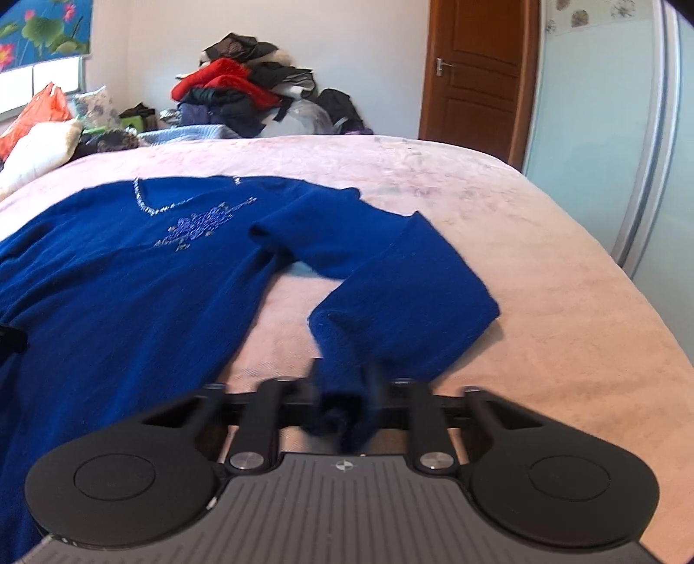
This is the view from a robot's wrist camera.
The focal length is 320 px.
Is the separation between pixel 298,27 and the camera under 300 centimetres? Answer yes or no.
yes

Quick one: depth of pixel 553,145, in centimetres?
It's roughly 90.7 centimetres from the lens.

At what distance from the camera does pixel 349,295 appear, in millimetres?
Its depth is about 199 millimetres.

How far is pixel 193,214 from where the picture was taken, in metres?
Estimated at 0.324 metres.

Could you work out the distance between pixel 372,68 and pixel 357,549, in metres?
Close to 2.524 metres.

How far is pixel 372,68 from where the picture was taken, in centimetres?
Around 194.3 centimetres.

